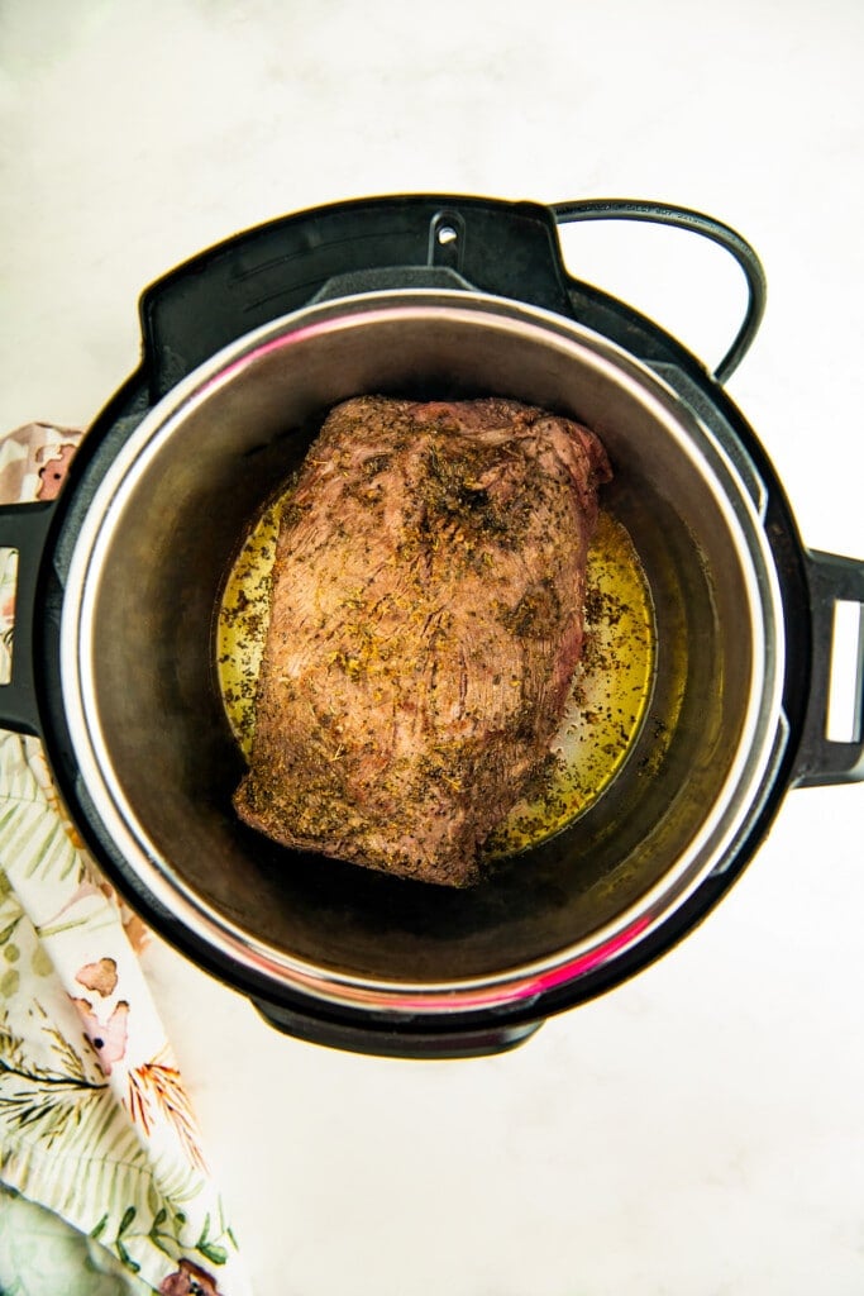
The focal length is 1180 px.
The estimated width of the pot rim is 8.9 in.
